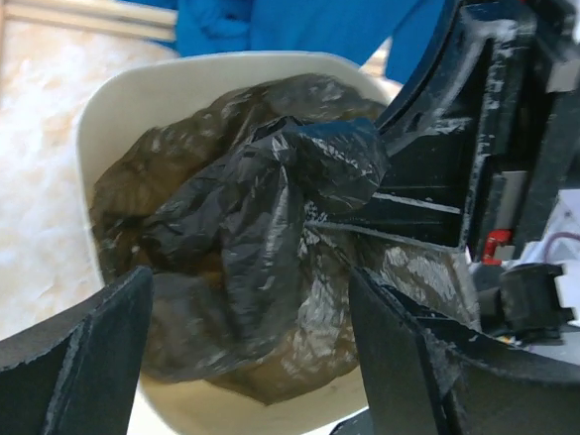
distance from the surface at column 47, row 169 to the surface at column 233, row 124 is roughly 273 mm
Of the surface at column 237, row 257 and the surface at column 59, row 34, nearest the camera position is the surface at column 237, row 257.
Ranking the surface at column 233, row 124 and the surface at column 395, row 237 by depth, the farther comes out as the surface at column 233, row 124.
The distance from the camera to the surface at column 75, row 203 is 435 mm.
From where the picture was taken, the surface at column 211, row 29 is about 531 mm away.
From where the picture was taken, the surface at column 47, row 169 is about 433 mm away.
